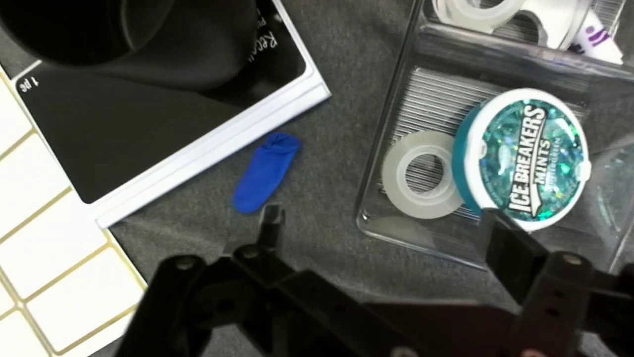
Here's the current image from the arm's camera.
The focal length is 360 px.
- range to the spot at pixel (215, 220): 0.273 meters.
- Euclidean the spot at pixel (48, 108)–the spot at pixel (371, 188): 0.244 meters.
- the spot at pixel (611, 148) depth estimate: 0.227 meters.
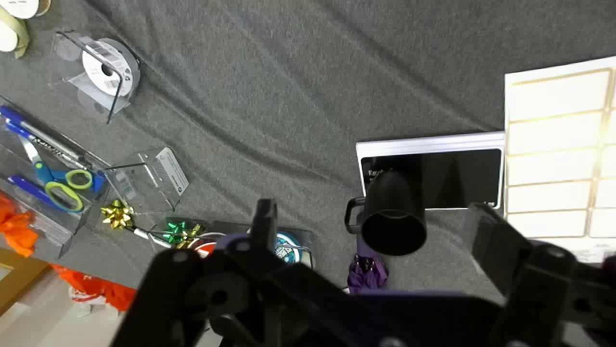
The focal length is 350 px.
- range to the spot at pixel (543, 280): 0.092 meters.
- Euclidean the spot at pixel (543, 280)–the spot at pixel (175, 273): 0.099 meters.
- the spot at pixel (175, 273) depth estimate: 0.101 meters.
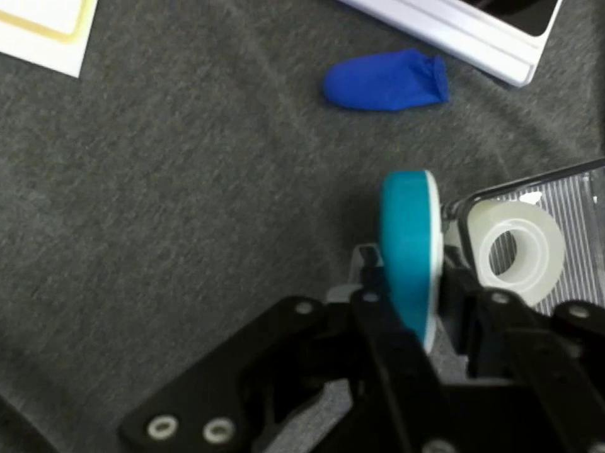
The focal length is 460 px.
- range to the spot at pixel (157, 102): 0.215 meters.
- Euclidean the spot at pixel (121, 295)–the spot at pixel (366, 395): 0.161 meters.
- the spot at pixel (186, 29) depth estimate: 0.214 meters.
